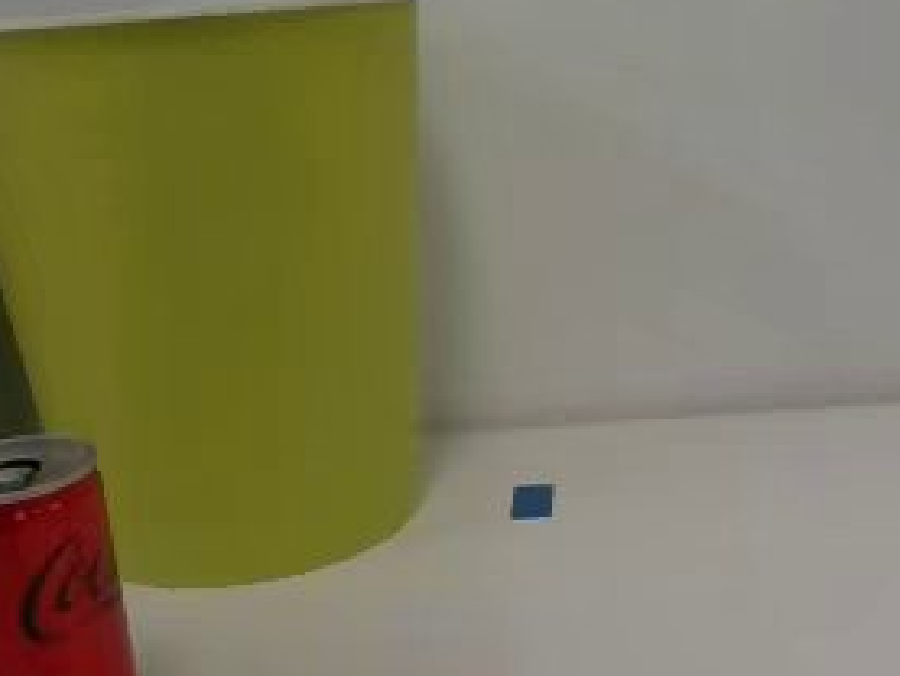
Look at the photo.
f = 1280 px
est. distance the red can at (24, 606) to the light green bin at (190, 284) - 16 cm
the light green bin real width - 17 cm
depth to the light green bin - 48 cm
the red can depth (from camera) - 36 cm
